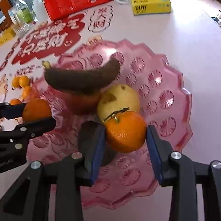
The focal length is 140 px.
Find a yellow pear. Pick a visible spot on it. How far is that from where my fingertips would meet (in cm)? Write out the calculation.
Where the fingertips would meet: at (127, 130), depth: about 12.9 cm
Yellow pear: at (118, 98), depth: about 19.5 cm
Forward = object depth - fingertip depth = 19.5 - 12.9 = 6.6 cm
Right of the fingertips: about -1.1 cm
Down from the fingertips: about -2.7 cm
Distance = sqrt(forward^2 + right^2 + down^2) = sqrt(6.6^2 + (-1.1)^2 + (-2.7)^2) = 7.2 cm
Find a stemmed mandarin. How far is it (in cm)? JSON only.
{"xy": [126, 131], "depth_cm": 10.9}
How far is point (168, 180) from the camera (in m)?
0.064
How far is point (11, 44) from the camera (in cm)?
50.8
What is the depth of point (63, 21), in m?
0.496
